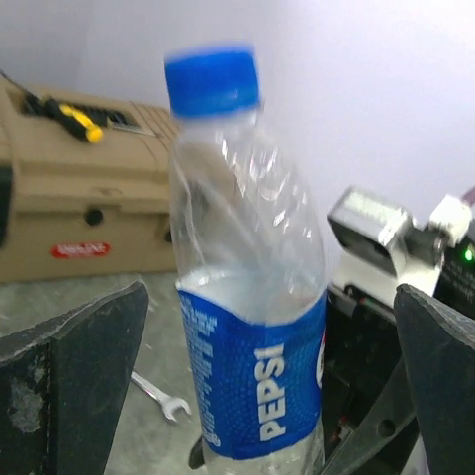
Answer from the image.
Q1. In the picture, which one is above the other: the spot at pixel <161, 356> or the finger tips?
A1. the finger tips

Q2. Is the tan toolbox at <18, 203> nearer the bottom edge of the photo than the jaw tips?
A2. no

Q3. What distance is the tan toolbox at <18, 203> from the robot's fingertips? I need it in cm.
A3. 44.9

